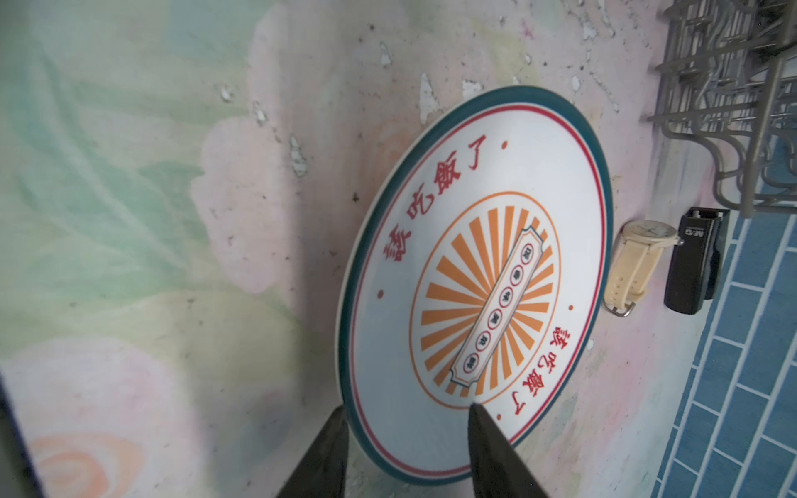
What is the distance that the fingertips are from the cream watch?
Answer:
23.1 cm.
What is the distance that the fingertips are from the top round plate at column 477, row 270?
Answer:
7.0 cm.
